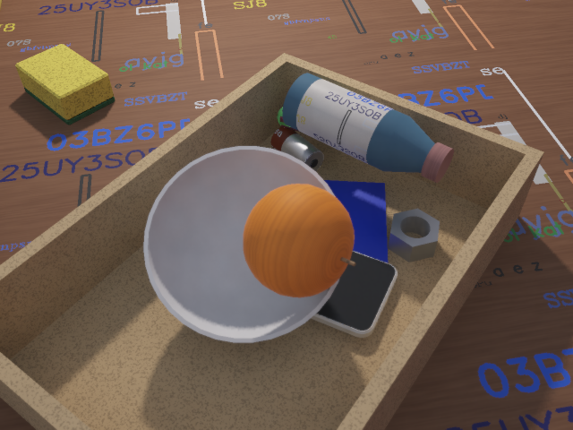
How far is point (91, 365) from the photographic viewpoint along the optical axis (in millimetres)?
432

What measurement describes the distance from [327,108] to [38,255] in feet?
0.825

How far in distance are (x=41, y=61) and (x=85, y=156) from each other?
0.140 m

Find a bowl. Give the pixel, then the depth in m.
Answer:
(212, 248), 0.466 m

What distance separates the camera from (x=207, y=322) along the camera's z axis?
1.393ft

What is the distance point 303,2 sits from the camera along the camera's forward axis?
813 millimetres

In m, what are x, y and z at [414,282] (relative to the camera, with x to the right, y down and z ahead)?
(0.103, 0.055, 0.480)

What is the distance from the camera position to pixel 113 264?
48.9cm

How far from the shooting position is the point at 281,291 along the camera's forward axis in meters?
0.380

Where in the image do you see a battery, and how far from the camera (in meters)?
[297, 147], 0.560 meters

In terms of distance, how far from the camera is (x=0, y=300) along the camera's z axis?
0.404 metres

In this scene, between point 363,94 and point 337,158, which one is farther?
point 337,158

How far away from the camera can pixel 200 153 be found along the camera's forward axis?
52.3cm

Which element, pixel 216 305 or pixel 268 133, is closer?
pixel 216 305

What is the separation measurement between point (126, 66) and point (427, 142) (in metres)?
0.401

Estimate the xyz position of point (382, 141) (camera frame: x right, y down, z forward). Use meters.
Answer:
(0.077, -0.059, 0.475)

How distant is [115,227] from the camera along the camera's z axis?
0.470 meters

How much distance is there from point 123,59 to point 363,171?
342 millimetres

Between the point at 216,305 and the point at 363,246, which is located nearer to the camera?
the point at 216,305
